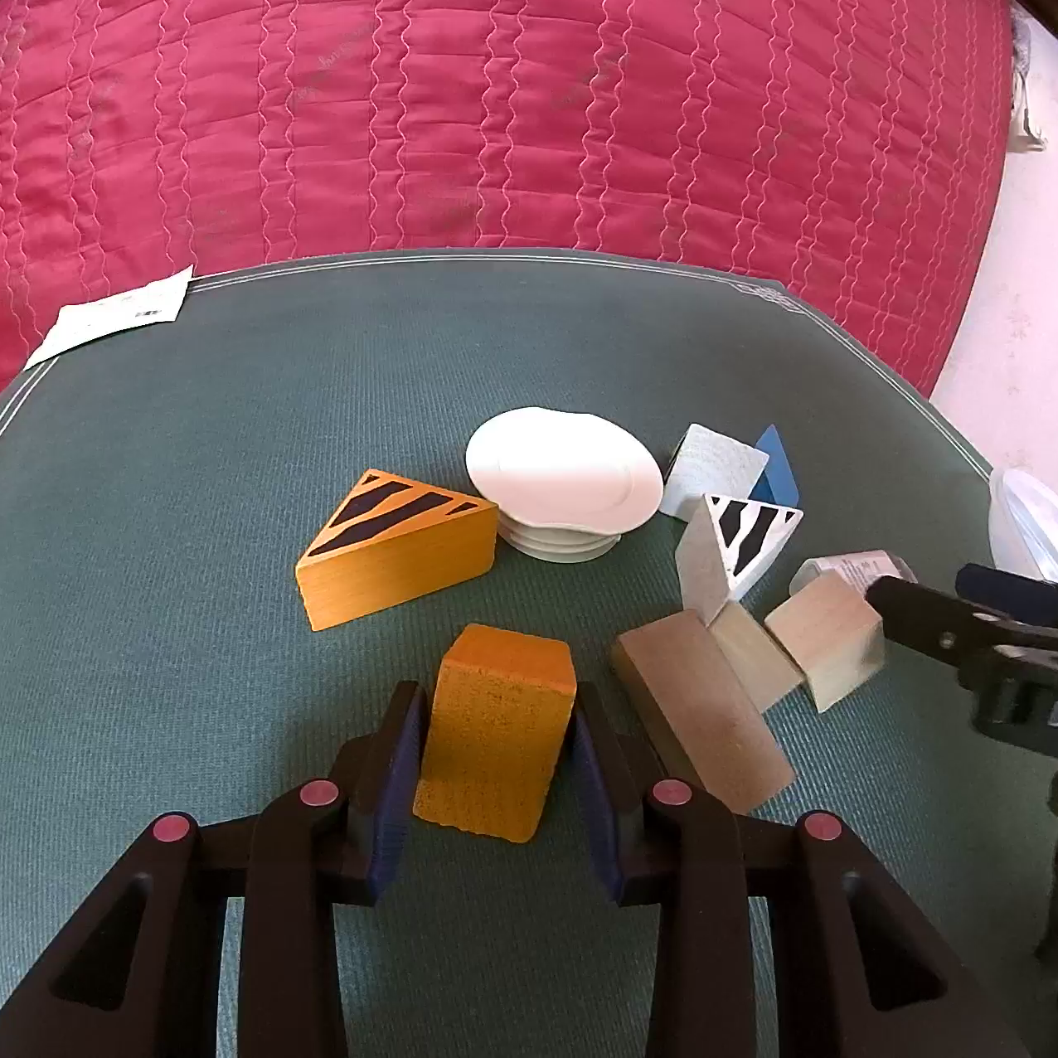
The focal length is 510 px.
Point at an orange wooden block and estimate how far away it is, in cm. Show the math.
Location: (402, 539)
Opposite edges: (296, 566), (488, 501)
Apparent size = √((488 − 296)² + (566 − 501)²) = 203 px
True size ≈ 5.4 cm
Distance = focal length × true size / apparent size = 510 × 5.4 / 203 = 13.6 cm
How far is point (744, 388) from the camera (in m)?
0.275
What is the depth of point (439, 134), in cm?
33.4
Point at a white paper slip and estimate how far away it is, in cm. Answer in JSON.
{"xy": [153, 303], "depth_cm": 30.0}
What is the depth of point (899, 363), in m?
0.604
